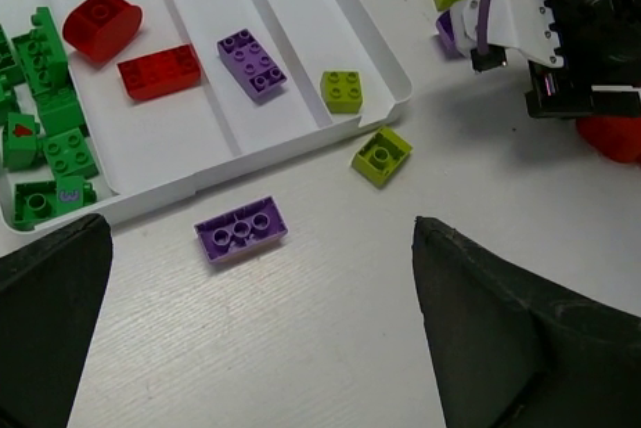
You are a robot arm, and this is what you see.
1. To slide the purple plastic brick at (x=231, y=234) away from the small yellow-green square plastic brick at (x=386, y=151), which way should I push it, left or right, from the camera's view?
left
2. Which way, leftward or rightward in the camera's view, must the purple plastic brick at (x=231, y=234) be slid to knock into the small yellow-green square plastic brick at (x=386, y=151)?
rightward
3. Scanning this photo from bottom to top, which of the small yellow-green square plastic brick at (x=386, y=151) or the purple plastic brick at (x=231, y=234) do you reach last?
the small yellow-green square plastic brick
